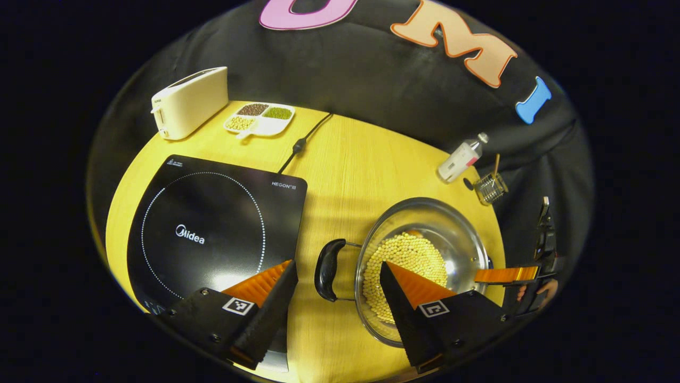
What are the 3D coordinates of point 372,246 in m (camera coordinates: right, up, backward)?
(0.043, -0.084, -0.216)

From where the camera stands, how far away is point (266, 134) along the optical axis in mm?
314

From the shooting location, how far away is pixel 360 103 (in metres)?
0.408

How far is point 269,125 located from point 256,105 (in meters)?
0.124

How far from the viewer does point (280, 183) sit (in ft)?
0.679

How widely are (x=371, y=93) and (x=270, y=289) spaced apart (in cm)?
48.8

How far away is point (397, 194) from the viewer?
0.331m

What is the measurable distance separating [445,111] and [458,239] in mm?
422

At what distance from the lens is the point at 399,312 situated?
78 millimetres

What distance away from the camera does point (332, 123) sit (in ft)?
1.363

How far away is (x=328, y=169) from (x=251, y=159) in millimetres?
147

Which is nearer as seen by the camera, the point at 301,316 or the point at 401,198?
the point at 301,316

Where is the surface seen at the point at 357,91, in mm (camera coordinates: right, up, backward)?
(45, 300, -377)

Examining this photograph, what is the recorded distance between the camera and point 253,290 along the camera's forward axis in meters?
0.083

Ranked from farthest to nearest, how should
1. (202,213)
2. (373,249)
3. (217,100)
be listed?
(217,100) > (373,249) > (202,213)

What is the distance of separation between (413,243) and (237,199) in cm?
26.9

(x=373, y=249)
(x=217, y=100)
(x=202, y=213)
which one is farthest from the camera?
(x=217, y=100)

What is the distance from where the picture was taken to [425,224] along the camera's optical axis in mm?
255

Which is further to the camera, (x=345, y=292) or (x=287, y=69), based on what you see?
(x=287, y=69)

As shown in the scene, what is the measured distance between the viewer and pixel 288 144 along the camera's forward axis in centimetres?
32.5

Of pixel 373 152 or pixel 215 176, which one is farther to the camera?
pixel 373 152

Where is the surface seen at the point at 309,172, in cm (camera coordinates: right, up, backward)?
(-5.4, 4.0, -29.9)

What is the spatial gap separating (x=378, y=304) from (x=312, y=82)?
54.3 centimetres
